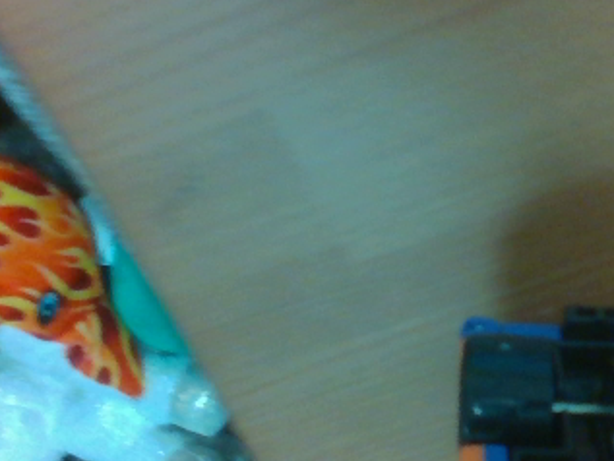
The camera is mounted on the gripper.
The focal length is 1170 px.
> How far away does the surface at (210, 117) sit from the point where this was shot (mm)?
198
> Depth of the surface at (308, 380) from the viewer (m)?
0.216
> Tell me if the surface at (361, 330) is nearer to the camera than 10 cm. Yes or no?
No
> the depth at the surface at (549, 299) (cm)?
20.2
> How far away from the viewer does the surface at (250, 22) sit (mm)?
189
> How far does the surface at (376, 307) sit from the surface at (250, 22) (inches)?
2.2
